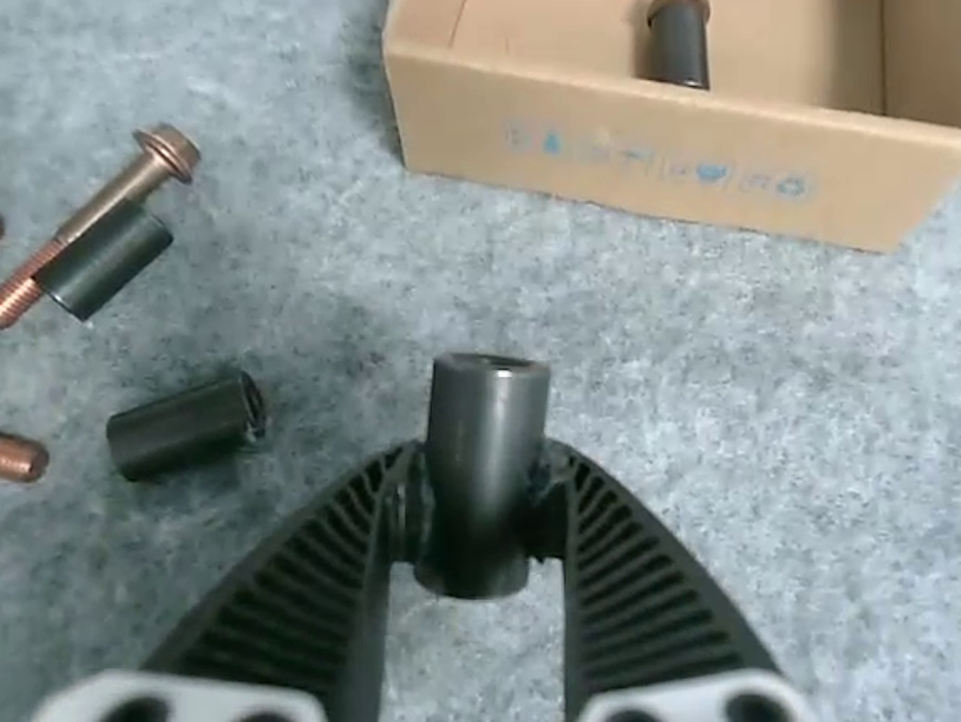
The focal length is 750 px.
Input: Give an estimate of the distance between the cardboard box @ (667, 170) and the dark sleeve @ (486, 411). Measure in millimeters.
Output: about 118 mm
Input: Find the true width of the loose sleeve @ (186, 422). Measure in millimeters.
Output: about 18 mm
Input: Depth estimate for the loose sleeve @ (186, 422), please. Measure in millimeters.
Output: about 184 mm
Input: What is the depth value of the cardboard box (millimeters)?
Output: about 208 mm
